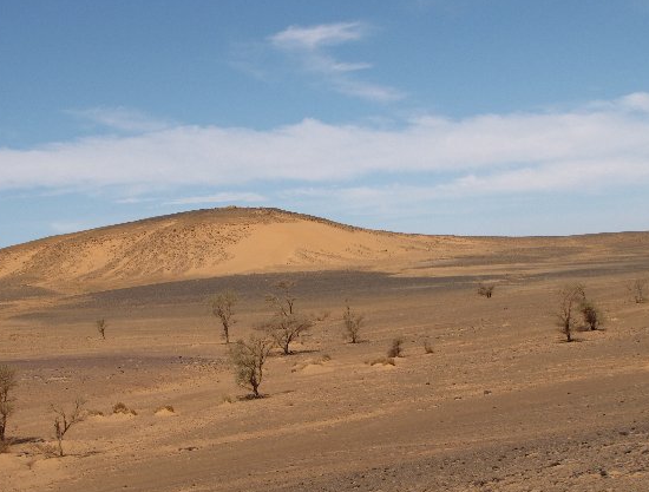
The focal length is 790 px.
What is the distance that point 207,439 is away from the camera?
1655cm

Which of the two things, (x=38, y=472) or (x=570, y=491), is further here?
(x=38, y=472)

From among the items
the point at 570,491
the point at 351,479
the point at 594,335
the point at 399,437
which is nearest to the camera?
the point at 570,491

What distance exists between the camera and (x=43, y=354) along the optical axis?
111 ft

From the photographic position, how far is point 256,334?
38.9m

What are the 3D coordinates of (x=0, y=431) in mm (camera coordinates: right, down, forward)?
(-7293, 4173, 17731)

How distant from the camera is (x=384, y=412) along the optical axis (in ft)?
56.1

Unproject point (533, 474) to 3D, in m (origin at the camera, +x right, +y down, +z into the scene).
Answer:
(2.35, 2.56, 8.88)

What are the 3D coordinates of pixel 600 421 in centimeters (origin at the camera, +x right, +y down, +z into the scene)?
(446, 285, 1286)

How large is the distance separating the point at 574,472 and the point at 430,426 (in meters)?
6.24

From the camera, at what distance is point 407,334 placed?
3368cm

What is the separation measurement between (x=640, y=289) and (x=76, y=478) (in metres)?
29.5

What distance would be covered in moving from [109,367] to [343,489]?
67.5ft

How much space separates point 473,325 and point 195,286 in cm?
3959

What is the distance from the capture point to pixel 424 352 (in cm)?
2741

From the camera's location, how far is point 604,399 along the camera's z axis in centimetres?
1539

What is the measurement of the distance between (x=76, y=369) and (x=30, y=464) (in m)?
13.5

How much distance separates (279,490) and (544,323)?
76.0 ft

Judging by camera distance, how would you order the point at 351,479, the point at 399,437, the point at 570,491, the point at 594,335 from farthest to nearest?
1. the point at 594,335
2. the point at 399,437
3. the point at 351,479
4. the point at 570,491

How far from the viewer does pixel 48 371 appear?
28437 mm

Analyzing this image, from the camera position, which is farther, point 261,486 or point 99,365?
point 99,365

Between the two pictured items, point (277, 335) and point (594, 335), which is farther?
point (277, 335)

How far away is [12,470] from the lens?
15.2 m
